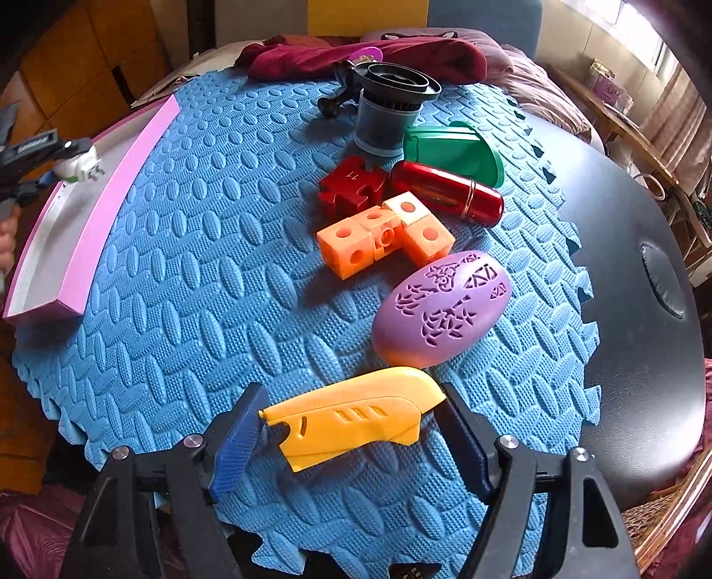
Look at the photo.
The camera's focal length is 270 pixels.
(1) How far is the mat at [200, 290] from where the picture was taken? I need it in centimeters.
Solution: 14.3 centimeters.
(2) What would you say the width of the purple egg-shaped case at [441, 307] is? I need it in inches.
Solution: 1.6 inches.
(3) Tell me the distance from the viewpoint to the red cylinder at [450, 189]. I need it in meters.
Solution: 0.142 meters.
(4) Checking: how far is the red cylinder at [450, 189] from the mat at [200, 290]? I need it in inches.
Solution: 6.2 inches.
